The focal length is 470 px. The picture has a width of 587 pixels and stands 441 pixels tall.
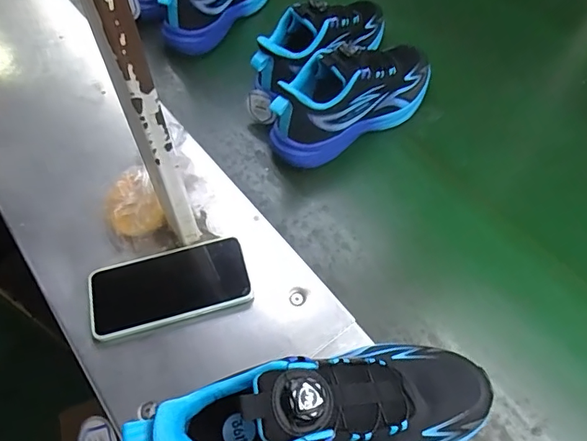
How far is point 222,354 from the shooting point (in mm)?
459

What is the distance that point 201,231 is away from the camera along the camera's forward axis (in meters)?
0.522

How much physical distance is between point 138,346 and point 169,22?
1.523 ft

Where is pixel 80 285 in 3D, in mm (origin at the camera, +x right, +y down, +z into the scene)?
(-222, 68, 486)

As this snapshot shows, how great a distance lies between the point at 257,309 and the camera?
480 millimetres

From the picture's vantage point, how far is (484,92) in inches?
25.77

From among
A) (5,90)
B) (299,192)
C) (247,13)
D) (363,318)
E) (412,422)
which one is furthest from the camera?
(247,13)

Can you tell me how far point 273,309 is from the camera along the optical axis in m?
0.480

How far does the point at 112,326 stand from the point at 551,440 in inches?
16.72

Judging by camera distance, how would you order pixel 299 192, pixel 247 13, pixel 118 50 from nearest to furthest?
pixel 118 50, pixel 299 192, pixel 247 13

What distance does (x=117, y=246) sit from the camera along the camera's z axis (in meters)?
0.508

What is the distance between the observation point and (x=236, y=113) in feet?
2.145

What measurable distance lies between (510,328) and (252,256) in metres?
0.287

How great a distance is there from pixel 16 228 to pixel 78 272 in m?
0.093

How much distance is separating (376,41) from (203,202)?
38.5cm

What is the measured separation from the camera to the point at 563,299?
0.506 m

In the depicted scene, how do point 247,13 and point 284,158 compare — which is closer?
point 284,158

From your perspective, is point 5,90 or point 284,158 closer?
point 284,158

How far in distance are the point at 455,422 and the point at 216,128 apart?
462 millimetres

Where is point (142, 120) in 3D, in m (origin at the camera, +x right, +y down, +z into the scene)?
(-0.113, -0.075, 0.347)

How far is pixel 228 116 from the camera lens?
653 mm

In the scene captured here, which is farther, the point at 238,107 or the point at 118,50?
the point at 238,107

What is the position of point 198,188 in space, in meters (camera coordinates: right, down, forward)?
(-0.118, -0.039, 0.574)
